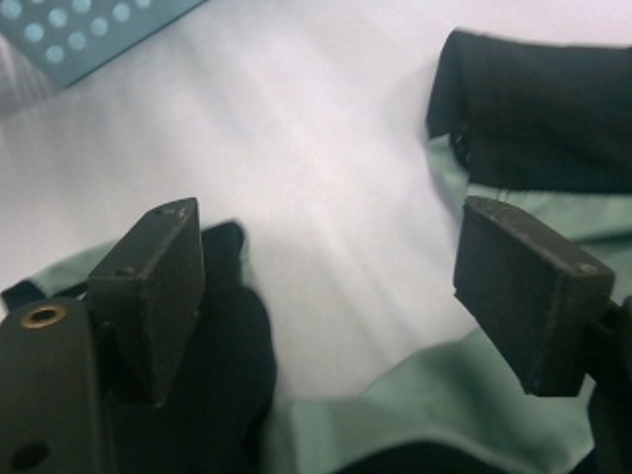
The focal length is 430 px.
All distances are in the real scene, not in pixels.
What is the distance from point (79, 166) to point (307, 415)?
0.594ft

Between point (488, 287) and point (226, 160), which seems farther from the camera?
point (226, 160)

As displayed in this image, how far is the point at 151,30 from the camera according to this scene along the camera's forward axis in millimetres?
260

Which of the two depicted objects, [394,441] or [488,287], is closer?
[488,287]

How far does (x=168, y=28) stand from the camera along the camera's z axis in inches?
10.43

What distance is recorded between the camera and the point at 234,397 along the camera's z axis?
6.33 inches

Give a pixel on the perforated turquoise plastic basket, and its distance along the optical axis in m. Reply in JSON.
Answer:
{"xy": [70, 30], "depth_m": 0.237}

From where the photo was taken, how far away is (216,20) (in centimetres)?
25.9

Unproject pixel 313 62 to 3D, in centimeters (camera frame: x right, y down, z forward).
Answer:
(-0.2, -9.4, 22.9)

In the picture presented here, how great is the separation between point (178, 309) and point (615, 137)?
0.161 metres

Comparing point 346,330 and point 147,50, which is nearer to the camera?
point 346,330

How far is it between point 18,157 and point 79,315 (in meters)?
0.232

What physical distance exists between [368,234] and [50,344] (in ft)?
0.448

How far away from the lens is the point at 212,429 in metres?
0.157

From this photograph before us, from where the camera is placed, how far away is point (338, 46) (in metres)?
0.231

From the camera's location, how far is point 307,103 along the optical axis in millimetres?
218

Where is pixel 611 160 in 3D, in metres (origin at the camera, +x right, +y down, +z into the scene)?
(0.104, -0.027, 0.154)

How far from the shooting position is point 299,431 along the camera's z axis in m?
0.150
